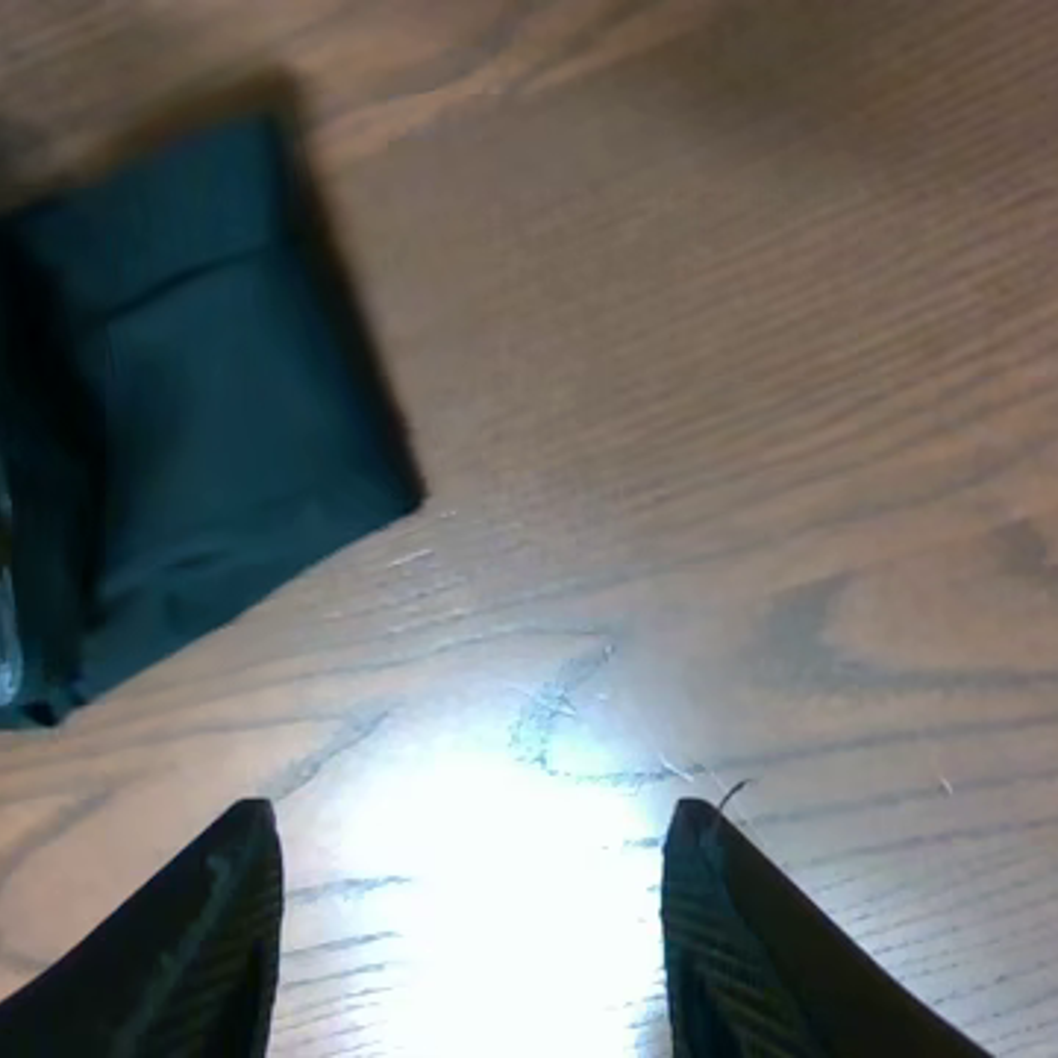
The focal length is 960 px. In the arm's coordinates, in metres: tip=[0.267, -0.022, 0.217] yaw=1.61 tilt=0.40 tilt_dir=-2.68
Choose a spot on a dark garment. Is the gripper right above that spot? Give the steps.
Dark garment: at (139, 318)
Going straight down, the gripper lands at: (594, 587)
Error right in the image ≈ -0.153 m
Error up in the image ≈ 0.090 m
Image right, in the arm's axes = (cos(yaw), sin(yaw)) = (cos(1.61), sin(1.61)) = (-0.039, 0.999)
Image up, in the arm's axes = (-sin(yaw), cos(yaw)) = (-0.999, -0.039)
Move = error right * image right + error up * image up = -0.153 * (-0.039, 0.999) + 0.090 * (-0.999, -0.039) = (-0.084, -0.156) m
Target = tip + move = (0.267, -0.022) + (-0.084, -0.156) = (0.183, -0.178) m
Length of the move = sqrt((-0.084)^2 + (-0.156)^2) = 0.177 m
Lined up (within 0.02 m)? 0.177 >= 0.02, so no
